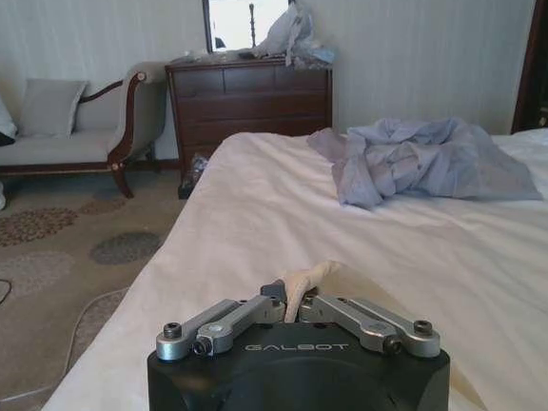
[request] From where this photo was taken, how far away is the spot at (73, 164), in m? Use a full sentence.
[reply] Relative to the camera, the spot at (73, 164) sits at a depth of 2.57 m.
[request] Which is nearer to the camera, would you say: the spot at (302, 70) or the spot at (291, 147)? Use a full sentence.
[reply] Between the spot at (302, 70) and the spot at (291, 147), the one more in the foreground is the spot at (291, 147).
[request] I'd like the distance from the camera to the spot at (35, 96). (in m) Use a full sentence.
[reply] The camera is separated from the spot at (35, 96) by 3.01 m.
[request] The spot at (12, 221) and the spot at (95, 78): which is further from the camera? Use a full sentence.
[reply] Of the spot at (12, 221) and the spot at (95, 78), the one with the larger depth is the spot at (95, 78).
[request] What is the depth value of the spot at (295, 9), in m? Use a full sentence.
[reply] The range from the camera to the spot at (295, 9) is 2.56 m.
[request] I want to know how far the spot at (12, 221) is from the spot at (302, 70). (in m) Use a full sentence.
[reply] The Euclidean distance from the spot at (12, 221) to the spot at (302, 70) measures 2.15 m.
